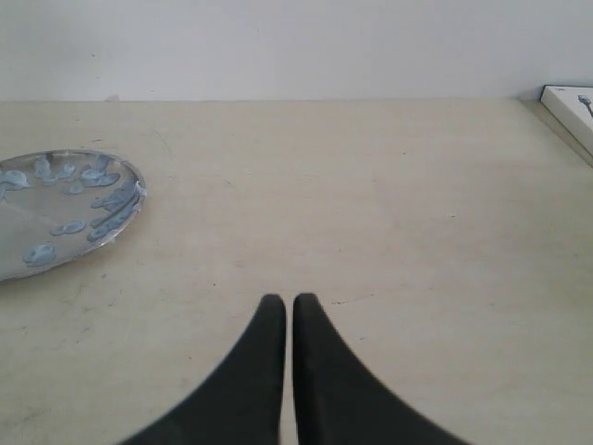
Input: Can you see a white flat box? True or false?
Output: True
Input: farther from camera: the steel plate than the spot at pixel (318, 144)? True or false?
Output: False
